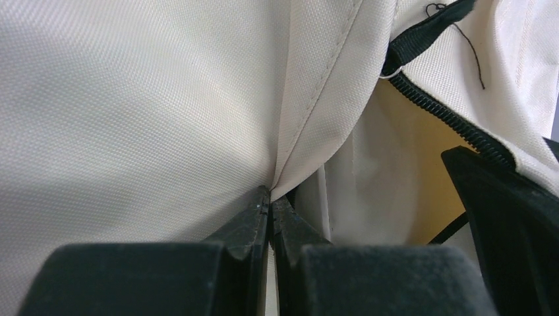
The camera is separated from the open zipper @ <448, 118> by 4.5 inches.
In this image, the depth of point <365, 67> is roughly 4.2 inches.
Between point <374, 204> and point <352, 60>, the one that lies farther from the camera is point <374, 204>.
